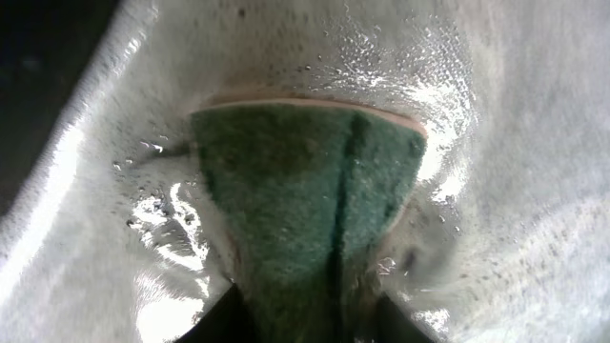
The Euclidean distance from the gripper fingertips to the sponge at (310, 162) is 46 mm.
